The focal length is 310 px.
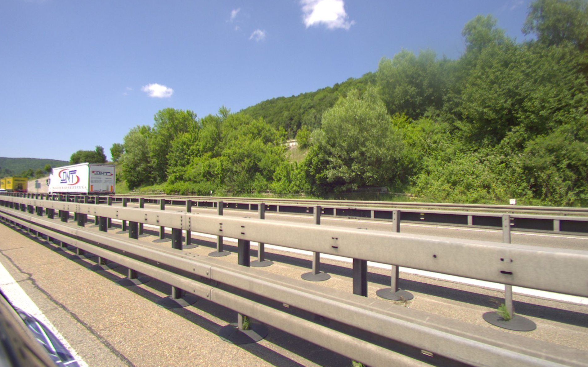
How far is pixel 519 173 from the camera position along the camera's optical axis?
64.9 ft

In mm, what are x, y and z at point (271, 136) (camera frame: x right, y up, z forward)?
(-2907, 5838, 39367)

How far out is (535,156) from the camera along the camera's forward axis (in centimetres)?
1947

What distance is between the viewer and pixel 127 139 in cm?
5655

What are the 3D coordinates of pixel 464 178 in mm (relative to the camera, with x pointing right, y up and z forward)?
(11317, 307, 20753)

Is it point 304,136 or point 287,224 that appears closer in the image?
point 287,224

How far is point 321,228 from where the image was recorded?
40.4ft

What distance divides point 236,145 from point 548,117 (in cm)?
2739

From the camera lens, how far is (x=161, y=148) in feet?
166

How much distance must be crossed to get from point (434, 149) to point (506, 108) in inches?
235

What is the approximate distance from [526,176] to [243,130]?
2907cm

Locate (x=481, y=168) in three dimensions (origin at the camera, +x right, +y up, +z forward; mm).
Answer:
(12787, 986, 21309)

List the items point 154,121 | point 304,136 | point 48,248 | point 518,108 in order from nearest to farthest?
point 48,248 < point 518,108 < point 304,136 < point 154,121

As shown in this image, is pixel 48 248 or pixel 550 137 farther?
pixel 550 137

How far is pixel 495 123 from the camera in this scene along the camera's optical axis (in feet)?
74.5

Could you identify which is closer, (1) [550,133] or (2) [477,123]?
(1) [550,133]

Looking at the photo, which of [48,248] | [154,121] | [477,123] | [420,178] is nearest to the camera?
[48,248]

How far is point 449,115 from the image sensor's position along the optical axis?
1047 inches

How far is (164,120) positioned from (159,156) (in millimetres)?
6076

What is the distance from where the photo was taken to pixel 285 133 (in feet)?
153

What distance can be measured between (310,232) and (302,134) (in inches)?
1350

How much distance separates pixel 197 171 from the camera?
41.0 meters

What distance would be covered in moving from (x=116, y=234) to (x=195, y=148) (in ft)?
118
